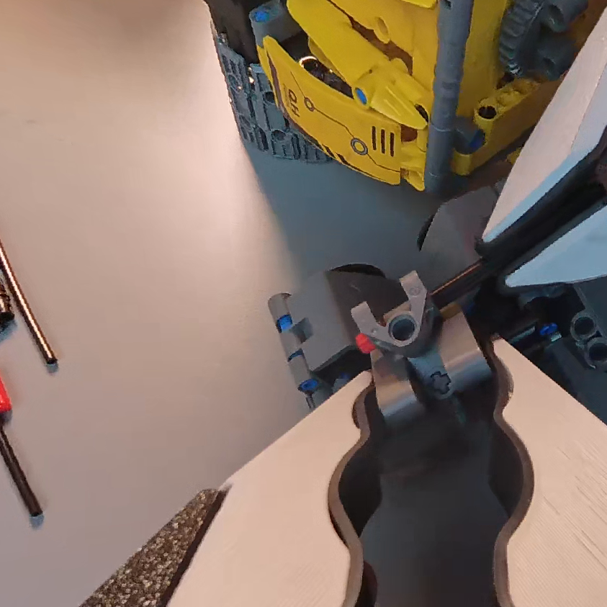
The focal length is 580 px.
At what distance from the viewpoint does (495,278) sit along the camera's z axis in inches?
5.22

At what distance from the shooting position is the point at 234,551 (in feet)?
0.263

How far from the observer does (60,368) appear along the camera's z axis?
209mm

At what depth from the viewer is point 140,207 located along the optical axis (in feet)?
0.802

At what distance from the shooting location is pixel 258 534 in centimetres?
8.2
